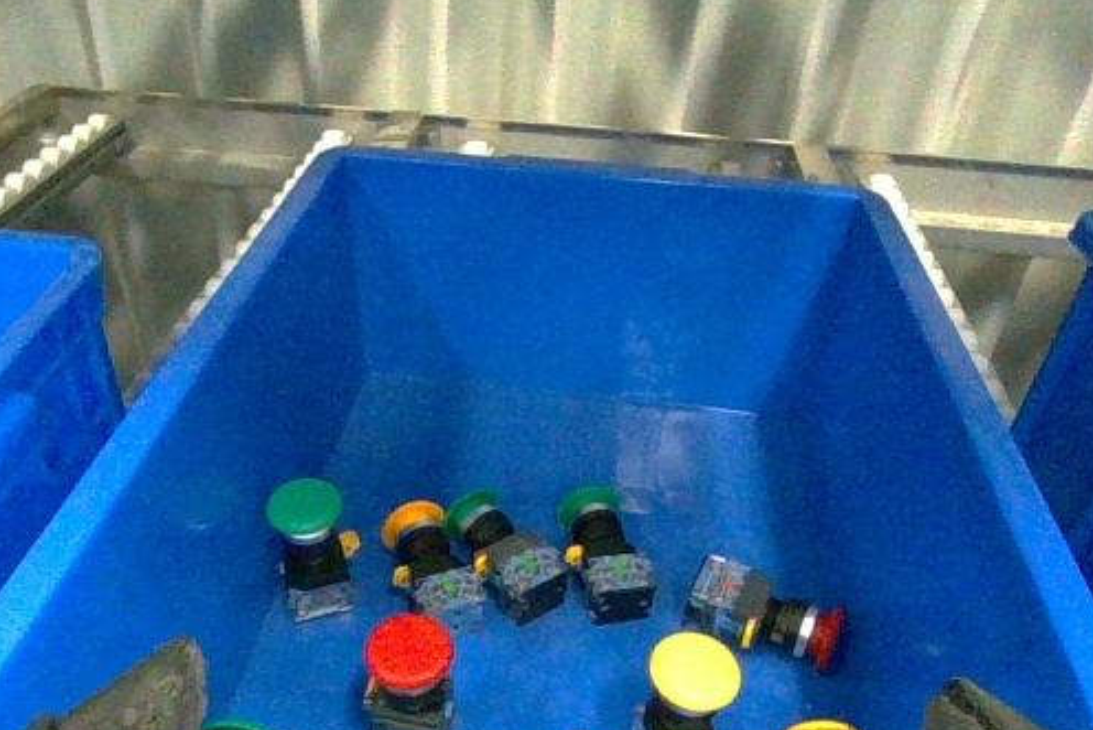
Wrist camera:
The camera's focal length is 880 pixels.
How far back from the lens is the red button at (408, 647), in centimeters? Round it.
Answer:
approximately 40 centimeters
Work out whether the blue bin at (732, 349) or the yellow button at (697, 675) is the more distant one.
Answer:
the blue bin
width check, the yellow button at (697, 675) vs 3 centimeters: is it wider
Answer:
yes
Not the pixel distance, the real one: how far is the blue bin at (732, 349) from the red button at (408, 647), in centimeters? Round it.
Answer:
approximately 35 centimeters
